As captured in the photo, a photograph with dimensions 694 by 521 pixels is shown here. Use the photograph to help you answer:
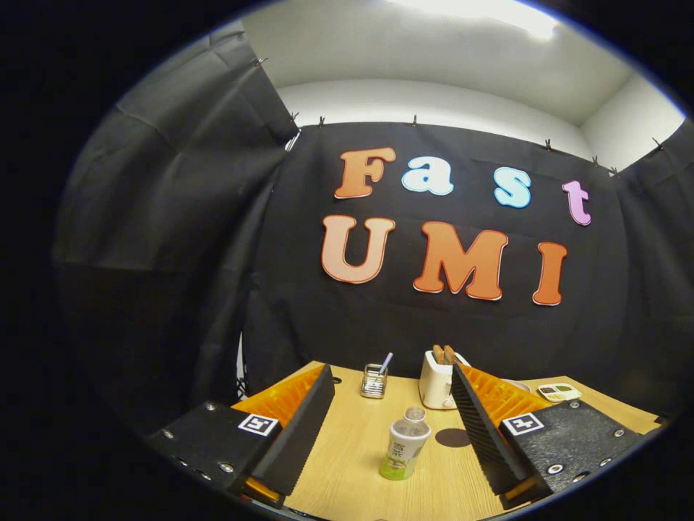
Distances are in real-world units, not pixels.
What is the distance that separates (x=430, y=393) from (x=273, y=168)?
1.238 meters

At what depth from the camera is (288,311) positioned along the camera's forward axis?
0.960 meters

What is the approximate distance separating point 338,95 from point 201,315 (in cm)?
181.1

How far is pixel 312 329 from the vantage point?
0.926 meters

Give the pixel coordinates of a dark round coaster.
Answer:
(453, 436)

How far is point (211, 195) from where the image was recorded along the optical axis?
735 mm

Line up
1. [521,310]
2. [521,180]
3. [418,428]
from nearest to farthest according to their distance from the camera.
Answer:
1. [418,428]
2. [521,310]
3. [521,180]

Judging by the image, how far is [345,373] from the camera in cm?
77.2

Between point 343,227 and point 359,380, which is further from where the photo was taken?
point 343,227

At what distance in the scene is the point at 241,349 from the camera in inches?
36.62

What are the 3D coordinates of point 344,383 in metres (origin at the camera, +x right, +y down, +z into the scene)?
(-0.027, 0.452, 0.676)

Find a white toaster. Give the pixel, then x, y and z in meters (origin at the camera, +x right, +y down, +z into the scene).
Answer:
(438, 380), at (0.214, 0.346, 0.489)

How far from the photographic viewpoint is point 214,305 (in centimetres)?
80.9

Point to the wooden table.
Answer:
[352,464]

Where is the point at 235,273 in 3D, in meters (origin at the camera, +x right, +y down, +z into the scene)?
(-0.462, 0.056, 0.895)

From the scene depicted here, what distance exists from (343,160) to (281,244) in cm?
55.0

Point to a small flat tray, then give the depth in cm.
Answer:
[559,392], 43.5 cm

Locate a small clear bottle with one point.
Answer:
(404,445)

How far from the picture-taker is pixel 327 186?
3.447 feet

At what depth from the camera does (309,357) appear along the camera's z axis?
0.914 metres

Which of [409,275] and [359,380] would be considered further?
[409,275]

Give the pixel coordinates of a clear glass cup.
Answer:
(374, 380)

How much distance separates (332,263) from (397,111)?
116.0 cm
